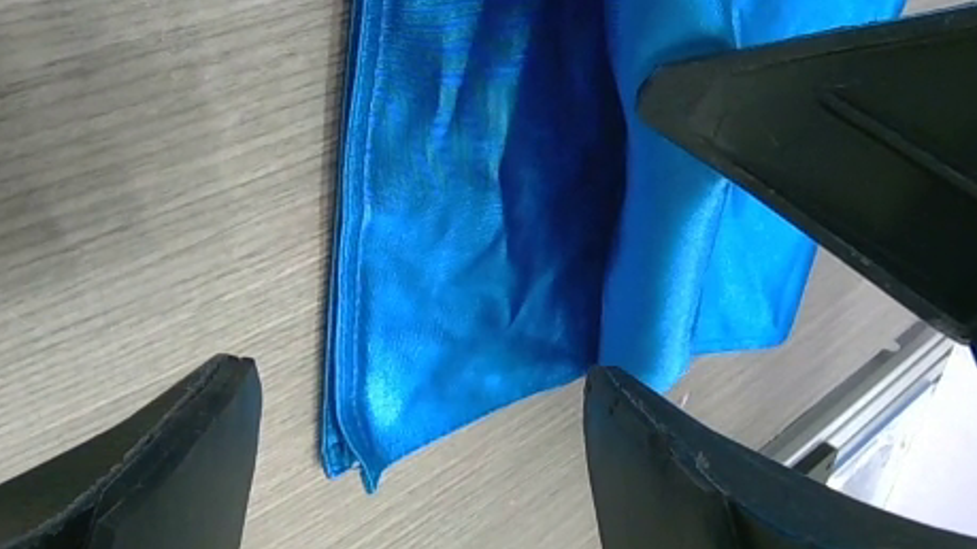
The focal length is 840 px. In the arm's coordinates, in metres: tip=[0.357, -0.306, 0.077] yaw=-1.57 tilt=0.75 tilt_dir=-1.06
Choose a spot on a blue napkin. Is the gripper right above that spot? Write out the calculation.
Blue napkin: pixel (503, 18)
Spot straight below the gripper: (247, 241)
Gap right in the picture ~ 0.074 m
Gap up in the picture ~ 0.039 m
Picture right, in the arm's axes = (cos(yaw), sin(yaw)) = (cos(-1.57), sin(-1.57)) = (0.001, -1.000)
Picture up, in the arm's axes = (-sin(yaw), cos(yaw)) = (1.000, 0.001)
Move = gap right * picture right + gap up * picture up = 0.074 * (0.001, -1.000) + 0.039 * (1.000, 0.001) = (0.039, -0.074) m
Goal = tip + move = (0.357, -0.306) + (0.039, -0.074) = (0.396, -0.380) m
Distance to move = sqrt(0.039**2 + (-0.074)**2) = 0.084 m
Lined up (within 0.02 m)? 0.084 >= 0.02, so no
